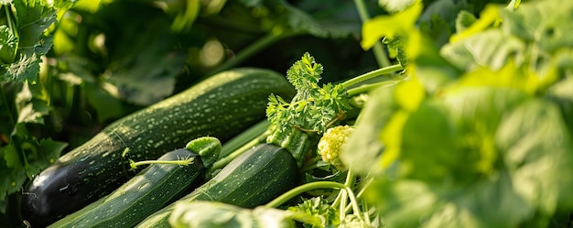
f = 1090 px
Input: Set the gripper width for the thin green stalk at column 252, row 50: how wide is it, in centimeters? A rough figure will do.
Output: 1 cm
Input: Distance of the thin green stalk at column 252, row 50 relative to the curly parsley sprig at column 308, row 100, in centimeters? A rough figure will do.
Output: 33 cm
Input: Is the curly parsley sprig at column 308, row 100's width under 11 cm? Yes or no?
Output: yes
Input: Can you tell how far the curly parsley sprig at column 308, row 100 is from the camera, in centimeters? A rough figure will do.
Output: 77 cm
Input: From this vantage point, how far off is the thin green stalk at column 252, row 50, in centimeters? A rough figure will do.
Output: 109 cm
